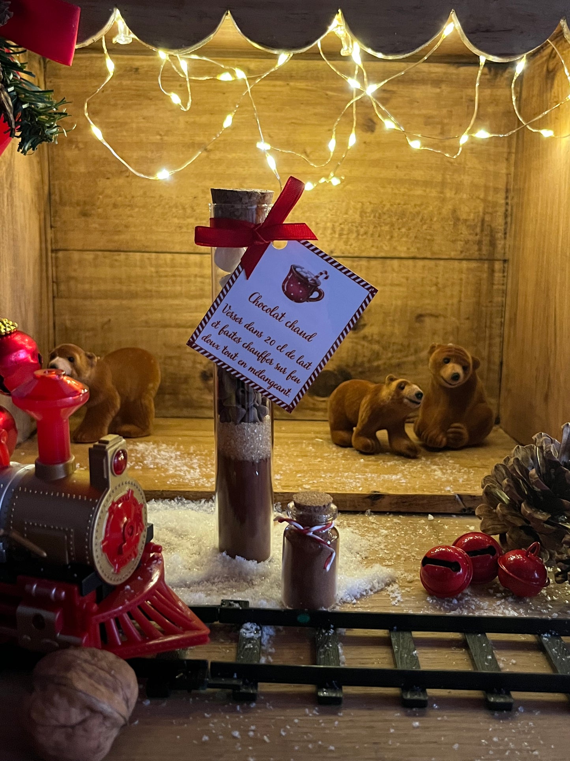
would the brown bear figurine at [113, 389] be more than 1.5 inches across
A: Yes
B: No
A
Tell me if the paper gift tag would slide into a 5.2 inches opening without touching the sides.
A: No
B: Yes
B
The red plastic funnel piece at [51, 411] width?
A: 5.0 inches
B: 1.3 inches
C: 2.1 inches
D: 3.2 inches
B
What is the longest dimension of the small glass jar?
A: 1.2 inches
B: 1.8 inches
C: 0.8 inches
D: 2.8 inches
B
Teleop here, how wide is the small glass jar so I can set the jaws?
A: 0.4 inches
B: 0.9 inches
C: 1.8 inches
B
